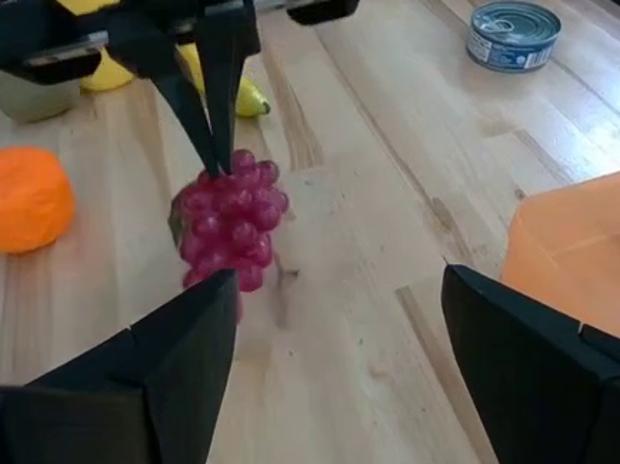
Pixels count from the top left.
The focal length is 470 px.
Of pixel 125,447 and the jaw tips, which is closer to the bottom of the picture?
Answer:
Pixel 125,447 is closer to the bottom edge than the jaw tips.
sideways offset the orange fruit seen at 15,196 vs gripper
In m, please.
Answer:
0.202m left to line up with the orange fruit seen at 15,196.
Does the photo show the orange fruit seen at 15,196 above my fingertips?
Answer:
Yes.
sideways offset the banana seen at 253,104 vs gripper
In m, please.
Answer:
0.058m left to line up with the banana seen at 253,104.
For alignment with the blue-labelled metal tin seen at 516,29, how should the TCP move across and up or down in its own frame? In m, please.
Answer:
Aligning the claw with the blue-labelled metal tin seen at 516,29 in the end effector's frame takes 0.196m right and 0.064m up.
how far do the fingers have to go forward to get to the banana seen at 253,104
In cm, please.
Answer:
The banana seen at 253,104: 32.7cm.
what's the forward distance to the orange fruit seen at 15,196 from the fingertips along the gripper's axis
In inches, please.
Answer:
7.5in forward.
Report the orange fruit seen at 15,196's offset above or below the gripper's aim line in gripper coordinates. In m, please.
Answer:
The up/down offset of the orange fruit seen at 15,196 from the tool axis, in the gripper frame, is 0.041m down.
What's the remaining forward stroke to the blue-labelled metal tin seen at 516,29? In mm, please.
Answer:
Something like 395mm.
